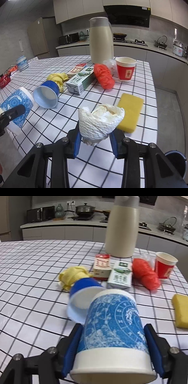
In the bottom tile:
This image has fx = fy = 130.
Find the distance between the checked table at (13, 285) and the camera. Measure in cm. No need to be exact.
32 centimeters.
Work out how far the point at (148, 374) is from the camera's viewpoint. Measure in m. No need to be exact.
0.06 meters.
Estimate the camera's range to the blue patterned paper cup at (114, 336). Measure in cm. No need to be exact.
8 centimeters.
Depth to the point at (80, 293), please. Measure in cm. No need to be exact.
19 centimeters.
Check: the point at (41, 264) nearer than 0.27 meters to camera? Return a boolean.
False
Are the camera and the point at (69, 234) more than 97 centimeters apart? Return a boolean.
True
